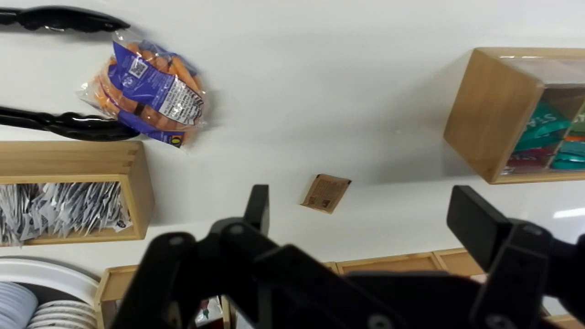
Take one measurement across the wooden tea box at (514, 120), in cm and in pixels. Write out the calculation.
True span ≈ 14.0 cm
Edges: (514, 48), (514, 183)
Span in pixels = 183 − 48 = 135 px
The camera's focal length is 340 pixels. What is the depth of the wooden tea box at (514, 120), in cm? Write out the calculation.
Depth = focal length × true span / span in pixels = 340 × 14.0 / 135 = 35.3 cm
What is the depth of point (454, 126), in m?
0.392
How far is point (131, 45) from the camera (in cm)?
28.8
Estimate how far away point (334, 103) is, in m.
0.367
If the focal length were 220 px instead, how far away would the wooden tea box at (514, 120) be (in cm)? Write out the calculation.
Depth = focal length × true span / span in pixels = 220 × 14.0 / 135 = 22.8 cm
